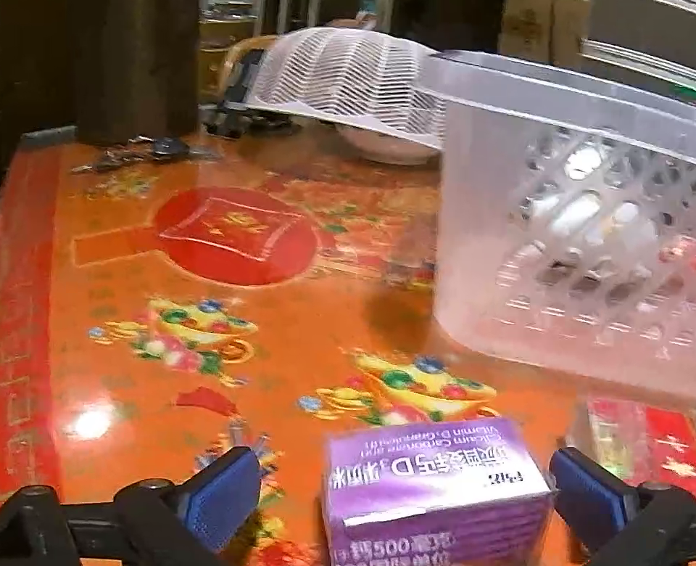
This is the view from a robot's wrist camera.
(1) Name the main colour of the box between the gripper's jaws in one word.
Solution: Purple
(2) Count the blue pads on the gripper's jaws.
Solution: Two
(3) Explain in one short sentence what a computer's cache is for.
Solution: A cache keeps frequently used data close at hand so it can be accessed faster.
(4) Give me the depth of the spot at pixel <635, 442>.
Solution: The distance from the camera to the spot at pixel <635, 442> comes out to 16.0 cm.
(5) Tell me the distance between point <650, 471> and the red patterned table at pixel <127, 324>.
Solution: The actual distance between point <650, 471> and the red patterned table at pixel <127, 324> is close to 23.3 cm.
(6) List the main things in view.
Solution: Medicine box, clear plastic basket, white slatted cover, red box-like item, patterned tablecloth, gripper jaws
